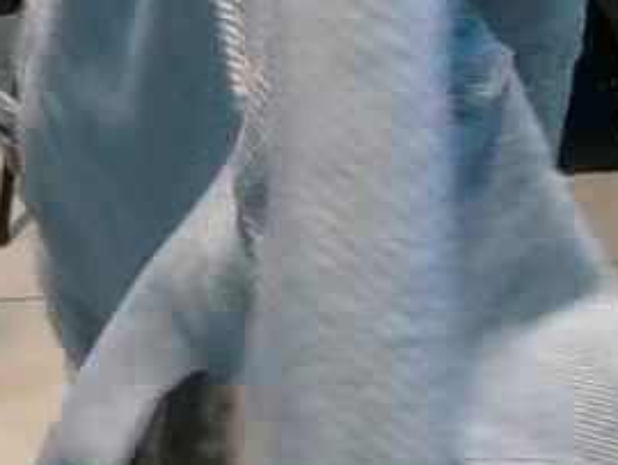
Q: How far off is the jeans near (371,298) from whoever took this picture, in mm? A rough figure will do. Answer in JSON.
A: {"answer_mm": 63}
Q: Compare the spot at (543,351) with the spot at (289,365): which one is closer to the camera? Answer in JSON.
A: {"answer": "spot at (289,365)"}
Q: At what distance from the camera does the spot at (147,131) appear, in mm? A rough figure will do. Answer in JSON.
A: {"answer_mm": 137}
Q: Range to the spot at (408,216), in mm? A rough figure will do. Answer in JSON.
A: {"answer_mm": 63}
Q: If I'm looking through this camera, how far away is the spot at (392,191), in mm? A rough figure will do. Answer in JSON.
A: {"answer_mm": 63}
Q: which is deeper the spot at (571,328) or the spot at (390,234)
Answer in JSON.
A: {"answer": "spot at (571,328)"}
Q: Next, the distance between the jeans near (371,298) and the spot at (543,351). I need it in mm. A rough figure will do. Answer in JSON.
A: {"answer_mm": 55}
